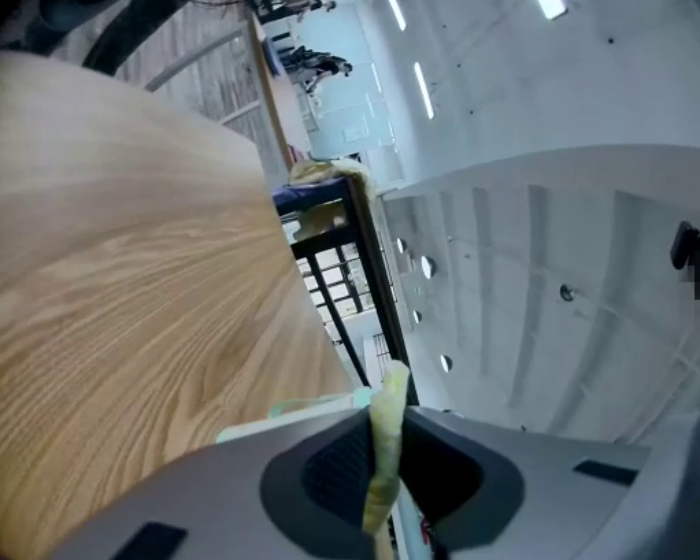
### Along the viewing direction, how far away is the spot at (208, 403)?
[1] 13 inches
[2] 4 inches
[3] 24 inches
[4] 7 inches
[4]

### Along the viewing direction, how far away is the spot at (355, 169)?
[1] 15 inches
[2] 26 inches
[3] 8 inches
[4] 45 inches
[2]

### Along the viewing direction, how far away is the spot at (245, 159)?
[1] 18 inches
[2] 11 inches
[1]

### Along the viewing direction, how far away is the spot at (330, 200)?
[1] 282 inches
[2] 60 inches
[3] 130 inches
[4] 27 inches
[4]

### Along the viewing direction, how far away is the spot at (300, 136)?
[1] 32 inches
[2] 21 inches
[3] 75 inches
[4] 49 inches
[4]

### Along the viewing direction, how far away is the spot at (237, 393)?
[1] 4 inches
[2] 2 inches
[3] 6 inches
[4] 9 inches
[4]

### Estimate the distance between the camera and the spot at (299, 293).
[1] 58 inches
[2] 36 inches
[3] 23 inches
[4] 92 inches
[3]

